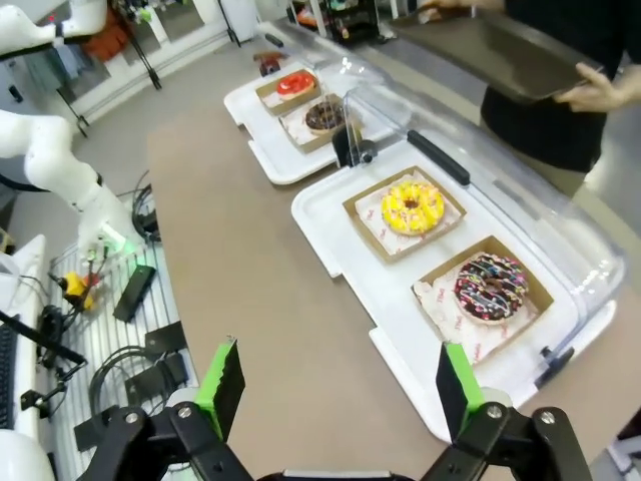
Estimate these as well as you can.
Prompt: Is it wrong to say that the dark sprinkled donut @ <491, 288> sits left of the chocolate donut @ <326, 115> from the camera's point of view?
Response: yes

Prompt: Moving at the same steady speed straight from the camera, which could the gripper reach first, the chocolate donut @ <326, 115> or the dark sprinkled donut @ <491, 288>?
Response: the dark sprinkled donut

Prompt: Which fits the blank to make this false, farther from or closer to: 'the chocolate donut @ <326, 115> is ___ the camera than the dark sprinkled donut @ <491, 288>'?
Response: closer to

Prompt: If the image were mirrored left to right before planning, on which side, right or left, would the dark sprinkled donut @ <491, 288> appear?
Response: left

